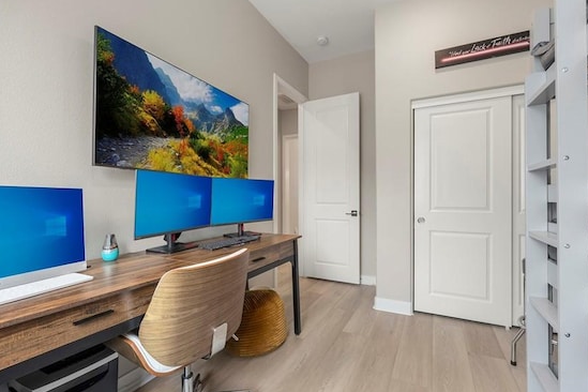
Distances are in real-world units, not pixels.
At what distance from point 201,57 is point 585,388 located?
2.65 m

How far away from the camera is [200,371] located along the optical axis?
5.74ft

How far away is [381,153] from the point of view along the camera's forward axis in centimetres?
263

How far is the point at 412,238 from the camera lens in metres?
2.52

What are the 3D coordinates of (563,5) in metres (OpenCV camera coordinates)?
(0.77, -0.54, 0.72)

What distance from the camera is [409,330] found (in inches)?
85.5

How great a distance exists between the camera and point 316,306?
2.72 metres

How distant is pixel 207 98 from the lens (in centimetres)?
209

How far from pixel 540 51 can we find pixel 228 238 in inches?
78.6

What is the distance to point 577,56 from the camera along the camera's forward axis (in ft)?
2.34

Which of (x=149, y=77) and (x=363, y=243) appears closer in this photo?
(x=149, y=77)

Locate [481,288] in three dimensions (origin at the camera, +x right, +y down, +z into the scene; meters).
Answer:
(1.68, 0.83, 2.24)

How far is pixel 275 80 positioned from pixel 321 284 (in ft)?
8.37

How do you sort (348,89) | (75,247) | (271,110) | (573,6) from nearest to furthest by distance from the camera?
1. (573,6)
2. (75,247)
3. (271,110)
4. (348,89)

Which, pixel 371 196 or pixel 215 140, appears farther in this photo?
pixel 371 196

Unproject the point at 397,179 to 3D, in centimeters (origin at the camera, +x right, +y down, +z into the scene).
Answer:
(103, -16, 255)

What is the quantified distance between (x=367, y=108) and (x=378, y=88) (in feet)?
2.31

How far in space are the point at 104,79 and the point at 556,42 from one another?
1884 mm

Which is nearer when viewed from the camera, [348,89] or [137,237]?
[137,237]

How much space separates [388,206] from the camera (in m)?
2.59

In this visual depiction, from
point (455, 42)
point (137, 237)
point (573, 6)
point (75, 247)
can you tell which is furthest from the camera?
point (455, 42)

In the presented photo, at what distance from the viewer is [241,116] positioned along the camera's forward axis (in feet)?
8.05

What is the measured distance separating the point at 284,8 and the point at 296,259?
249 centimetres
